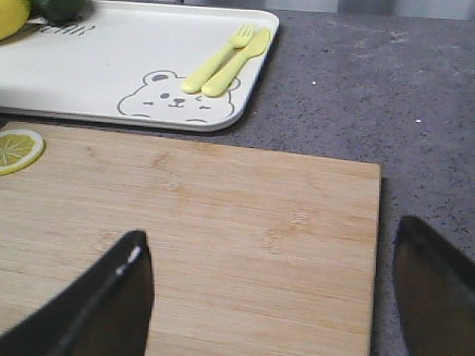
claw tip to the wooden cutting board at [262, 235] distance (centimeters): 24.6
